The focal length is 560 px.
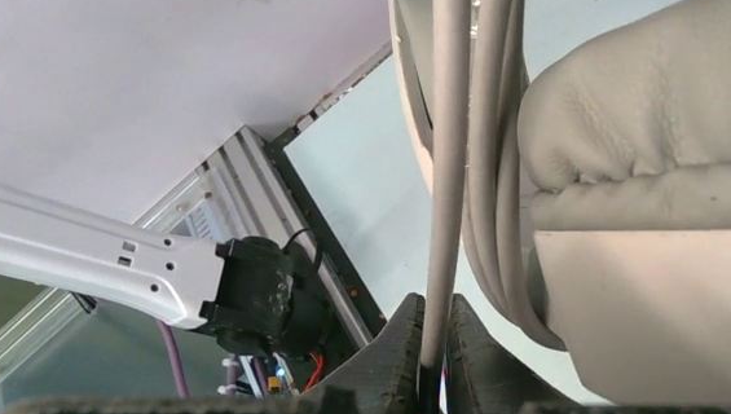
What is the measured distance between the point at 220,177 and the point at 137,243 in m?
0.33

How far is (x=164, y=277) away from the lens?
41.2 centimetres

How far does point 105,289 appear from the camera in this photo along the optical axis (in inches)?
15.73

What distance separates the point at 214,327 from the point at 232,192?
0.30 metres

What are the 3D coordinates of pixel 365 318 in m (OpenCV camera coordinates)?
(0.001, 0.111, 0.550)

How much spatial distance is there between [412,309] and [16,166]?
2.215 ft

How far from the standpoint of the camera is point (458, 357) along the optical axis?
3.93 inches

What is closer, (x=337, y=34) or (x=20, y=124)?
(x=20, y=124)

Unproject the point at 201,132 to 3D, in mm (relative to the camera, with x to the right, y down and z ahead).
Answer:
(-203, -92, 736)

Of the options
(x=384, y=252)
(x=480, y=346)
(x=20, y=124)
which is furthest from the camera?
(x=20, y=124)

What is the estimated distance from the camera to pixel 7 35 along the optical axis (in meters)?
0.58

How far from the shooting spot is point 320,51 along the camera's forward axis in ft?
2.38

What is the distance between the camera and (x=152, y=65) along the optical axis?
65.4 cm

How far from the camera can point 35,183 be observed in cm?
69.3

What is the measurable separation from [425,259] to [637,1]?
12.96 inches

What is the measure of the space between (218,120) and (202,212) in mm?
117

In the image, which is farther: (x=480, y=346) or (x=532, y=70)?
(x=532, y=70)

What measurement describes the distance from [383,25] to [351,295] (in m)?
0.36

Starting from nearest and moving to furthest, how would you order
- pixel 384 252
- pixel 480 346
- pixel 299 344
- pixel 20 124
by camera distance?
pixel 480 346 → pixel 299 344 → pixel 384 252 → pixel 20 124

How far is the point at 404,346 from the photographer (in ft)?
0.34

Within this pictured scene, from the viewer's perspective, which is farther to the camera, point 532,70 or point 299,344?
point 532,70

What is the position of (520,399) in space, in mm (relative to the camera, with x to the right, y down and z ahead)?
(22, 28, 77)

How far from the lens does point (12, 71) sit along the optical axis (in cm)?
60.4
